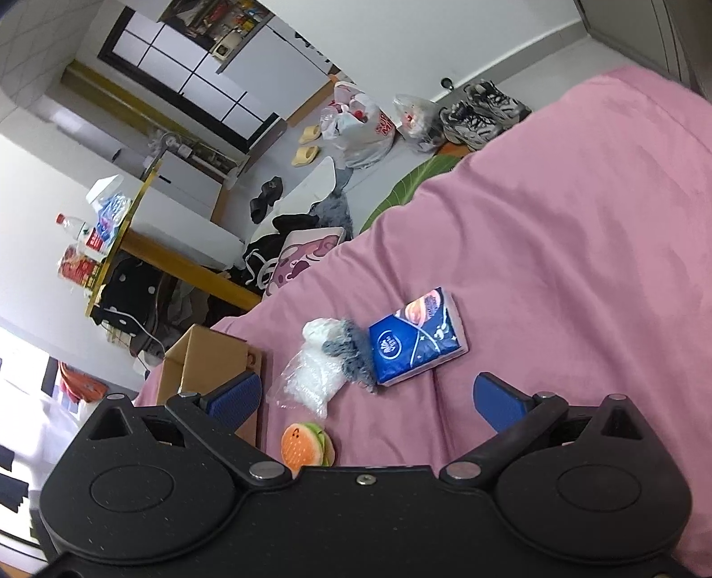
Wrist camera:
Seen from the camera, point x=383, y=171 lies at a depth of 122 centimetres.
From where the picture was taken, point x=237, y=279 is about 146 centimetres away.
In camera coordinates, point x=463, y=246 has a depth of 25 centimetres.
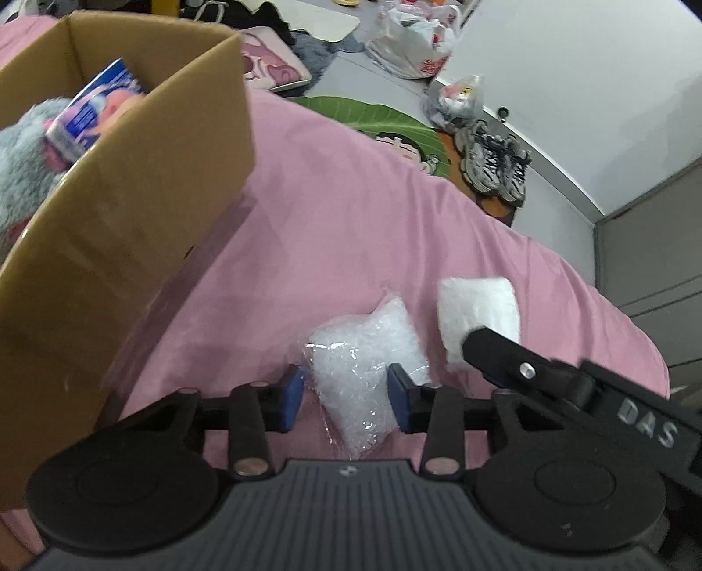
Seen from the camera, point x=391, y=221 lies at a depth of 19 centimetres.
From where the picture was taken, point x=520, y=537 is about 4 centimetres away.
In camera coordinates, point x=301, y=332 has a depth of 16 centimetres.
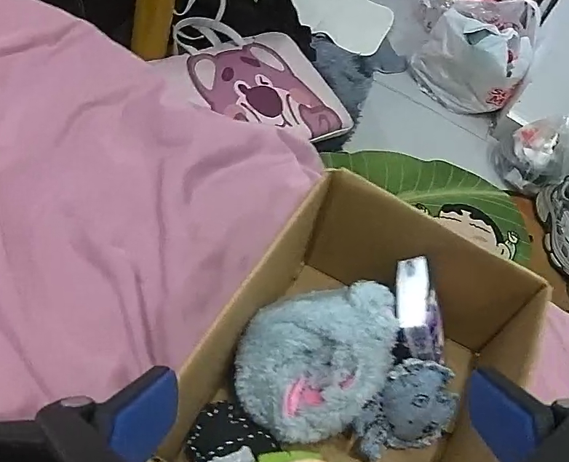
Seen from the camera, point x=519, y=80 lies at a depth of 121 centimetres.
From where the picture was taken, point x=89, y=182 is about 37 centimetres away.
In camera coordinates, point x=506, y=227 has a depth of 111 centimetres.
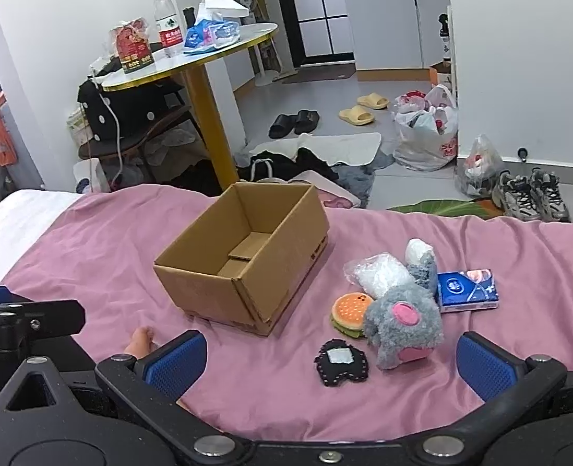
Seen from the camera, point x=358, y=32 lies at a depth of 233 centimetres.
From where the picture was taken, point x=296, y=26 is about 296 centimetres away.
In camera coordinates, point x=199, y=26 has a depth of 89 centimetres.
